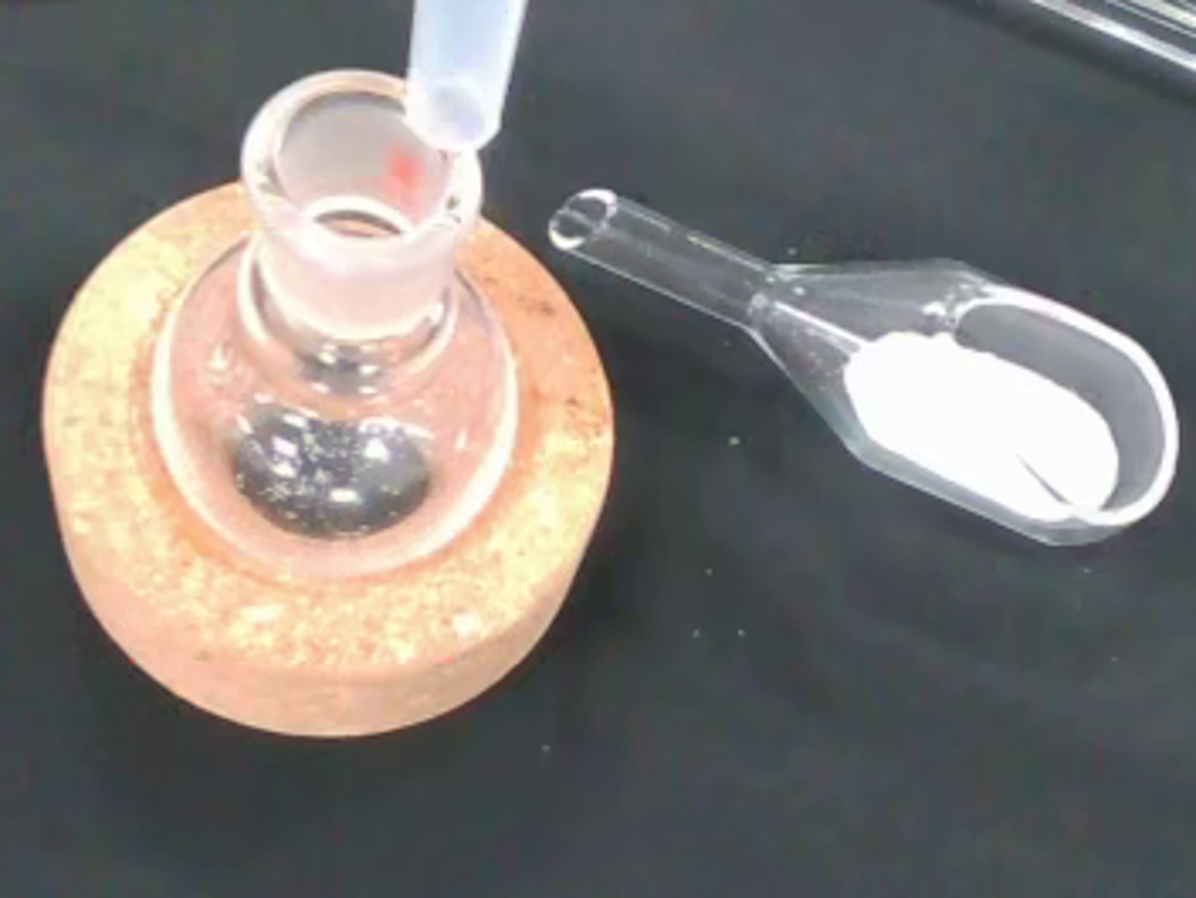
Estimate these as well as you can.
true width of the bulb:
4.5 cm
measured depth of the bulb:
27.9 cm
